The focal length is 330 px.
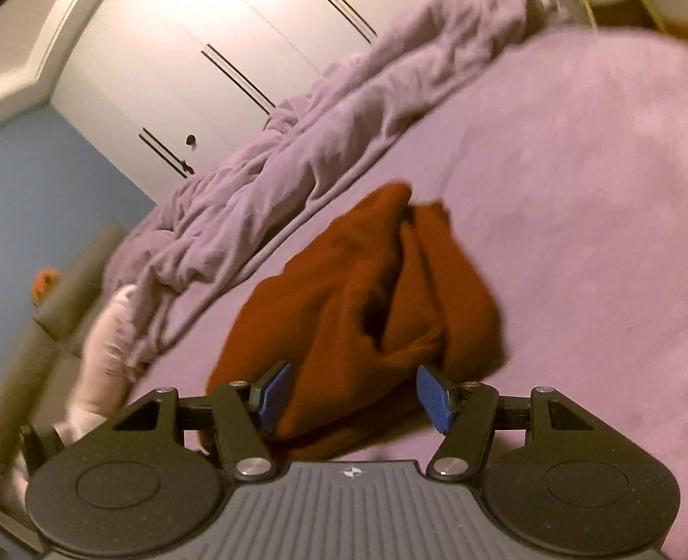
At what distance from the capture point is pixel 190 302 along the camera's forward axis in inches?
29.38

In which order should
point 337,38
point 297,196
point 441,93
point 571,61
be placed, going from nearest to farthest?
point 571,61 < point 441,93 < point 297,196 < point 337,38

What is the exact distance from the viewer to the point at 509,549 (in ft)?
0.107

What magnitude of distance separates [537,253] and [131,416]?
22.7cm

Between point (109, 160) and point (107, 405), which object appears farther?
point (109, 160)

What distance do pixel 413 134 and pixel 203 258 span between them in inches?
19.54

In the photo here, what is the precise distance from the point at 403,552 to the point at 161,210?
4.765 feet

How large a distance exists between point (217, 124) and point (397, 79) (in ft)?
6.435

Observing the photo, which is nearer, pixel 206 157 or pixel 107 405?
pixel 107 405

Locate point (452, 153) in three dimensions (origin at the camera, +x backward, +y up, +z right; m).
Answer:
(-0.354, 0.147, 0.124)

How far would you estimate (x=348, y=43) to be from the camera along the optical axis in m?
1.697

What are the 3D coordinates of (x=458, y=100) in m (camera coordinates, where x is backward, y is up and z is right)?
(-0.442, 0.278, 0.175)

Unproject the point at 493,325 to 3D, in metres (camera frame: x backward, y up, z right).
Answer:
(-0.167, -0.024, 0.081)

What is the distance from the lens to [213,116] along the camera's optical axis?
2.002 meters

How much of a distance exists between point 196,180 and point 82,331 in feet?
3.382

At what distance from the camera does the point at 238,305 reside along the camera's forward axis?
0.580 meters

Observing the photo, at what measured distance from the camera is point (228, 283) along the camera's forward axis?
68.5cm

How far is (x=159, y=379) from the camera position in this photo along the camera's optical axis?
687mm

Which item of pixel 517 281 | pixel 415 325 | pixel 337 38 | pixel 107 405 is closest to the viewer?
pixel 415 325

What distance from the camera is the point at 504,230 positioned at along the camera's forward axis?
0.228 metres

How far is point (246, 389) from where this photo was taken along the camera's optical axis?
9.4 cm

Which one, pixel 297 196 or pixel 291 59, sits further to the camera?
pixel 291 59

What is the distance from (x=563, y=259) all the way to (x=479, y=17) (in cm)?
54.7
